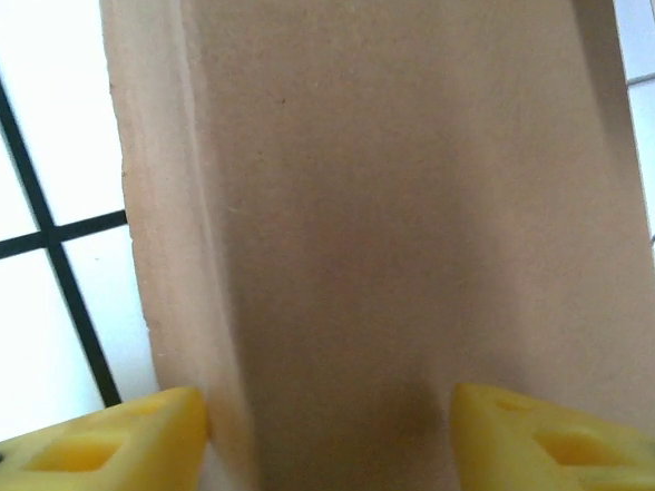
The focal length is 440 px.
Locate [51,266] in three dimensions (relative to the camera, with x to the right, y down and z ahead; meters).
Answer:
(-0.065, 0.005, 0.101)

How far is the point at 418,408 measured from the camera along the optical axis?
108mm

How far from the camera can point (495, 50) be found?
12.2cm

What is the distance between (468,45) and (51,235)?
11.6cm

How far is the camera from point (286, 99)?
94 mm

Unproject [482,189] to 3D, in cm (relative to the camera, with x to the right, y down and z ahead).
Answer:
(4.2, -1.5, 11.9)

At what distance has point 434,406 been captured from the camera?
0.111 m

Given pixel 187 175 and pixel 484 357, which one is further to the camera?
pixel 484 357

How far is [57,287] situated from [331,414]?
0.070 meters

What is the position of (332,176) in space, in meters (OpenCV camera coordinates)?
(0.001, -0.015, 0.099)

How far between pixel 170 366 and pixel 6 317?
1.49 inches

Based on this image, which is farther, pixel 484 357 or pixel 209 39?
pixel 484 357

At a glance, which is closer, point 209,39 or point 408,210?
point 209,39

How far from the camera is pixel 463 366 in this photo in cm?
11.5

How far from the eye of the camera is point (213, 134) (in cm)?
8.8

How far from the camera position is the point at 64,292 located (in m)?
0.102

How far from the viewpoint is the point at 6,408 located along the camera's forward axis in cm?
9.4

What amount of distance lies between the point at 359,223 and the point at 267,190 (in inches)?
0.90

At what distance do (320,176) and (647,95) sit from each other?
0.307 m

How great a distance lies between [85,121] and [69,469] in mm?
79

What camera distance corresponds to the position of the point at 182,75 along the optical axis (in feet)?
0.288
